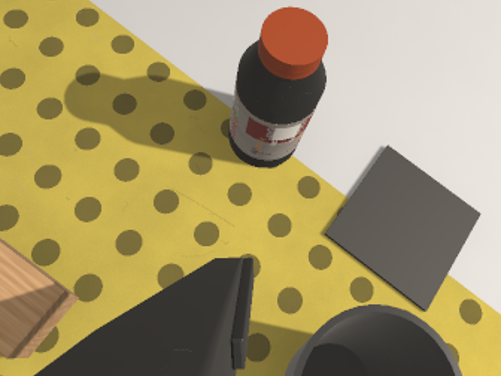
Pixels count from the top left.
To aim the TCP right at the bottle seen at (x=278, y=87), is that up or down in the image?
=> Shift up, then it points at the bottle seen at (x=278, y=87).
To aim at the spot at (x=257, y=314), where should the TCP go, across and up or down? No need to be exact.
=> 4 centimeters left and 10 centimeters down should do it.
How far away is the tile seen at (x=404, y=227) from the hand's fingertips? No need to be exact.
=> About 20 centimeters straight-line.
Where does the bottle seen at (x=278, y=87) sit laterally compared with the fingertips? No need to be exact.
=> Something like 3 centimeters left.
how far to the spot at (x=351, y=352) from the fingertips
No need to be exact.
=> The spot at (x=351, y=352) is 18 centimeters away.
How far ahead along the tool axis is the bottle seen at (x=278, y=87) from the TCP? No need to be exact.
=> 12 centimeters or so.
